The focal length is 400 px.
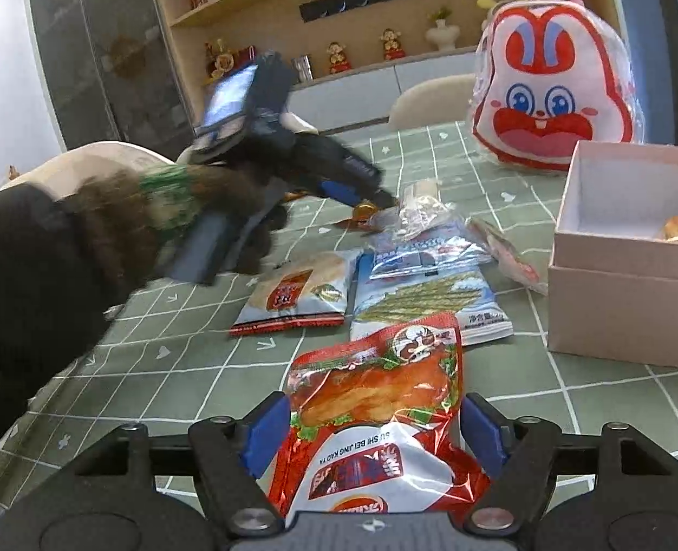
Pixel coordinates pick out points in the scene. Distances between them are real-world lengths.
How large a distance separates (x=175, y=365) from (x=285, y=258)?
0.520 ft

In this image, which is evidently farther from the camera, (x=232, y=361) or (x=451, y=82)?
(x=451, y=82)

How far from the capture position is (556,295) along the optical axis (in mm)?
173

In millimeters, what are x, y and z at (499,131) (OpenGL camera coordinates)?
(189, 177, -441)

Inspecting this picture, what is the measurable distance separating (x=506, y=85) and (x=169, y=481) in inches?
19.30

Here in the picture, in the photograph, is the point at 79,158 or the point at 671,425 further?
the point at 79,158

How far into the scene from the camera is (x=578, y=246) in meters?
0.16

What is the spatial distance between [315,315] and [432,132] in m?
0.49

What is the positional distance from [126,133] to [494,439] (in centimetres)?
205.7

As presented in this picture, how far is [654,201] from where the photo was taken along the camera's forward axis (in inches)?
10.24

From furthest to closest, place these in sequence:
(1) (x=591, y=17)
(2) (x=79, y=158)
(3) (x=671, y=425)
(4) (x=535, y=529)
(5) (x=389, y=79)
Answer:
(5) (x=389, y=79), (2) (x=79, y=158), (1) (x=591, y=17), (3) (x=671, y=425), (4) (x=535, y=529)

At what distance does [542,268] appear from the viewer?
0.842 ft

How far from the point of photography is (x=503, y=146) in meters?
0.45

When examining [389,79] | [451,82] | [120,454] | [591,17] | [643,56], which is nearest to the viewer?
[120,454]

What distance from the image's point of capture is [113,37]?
1.48 meters

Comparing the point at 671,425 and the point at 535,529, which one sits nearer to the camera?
the point at 535,529

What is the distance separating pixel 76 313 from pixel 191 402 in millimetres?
97

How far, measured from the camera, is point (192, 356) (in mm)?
284

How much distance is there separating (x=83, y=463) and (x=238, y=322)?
0.749 ft

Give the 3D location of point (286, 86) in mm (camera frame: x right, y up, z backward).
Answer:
(-41, 144, -283)

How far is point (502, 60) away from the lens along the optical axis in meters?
0.40

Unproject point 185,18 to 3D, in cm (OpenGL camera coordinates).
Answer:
(-65.4, 107.3, -134.8)

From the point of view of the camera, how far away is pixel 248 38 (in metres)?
1.53
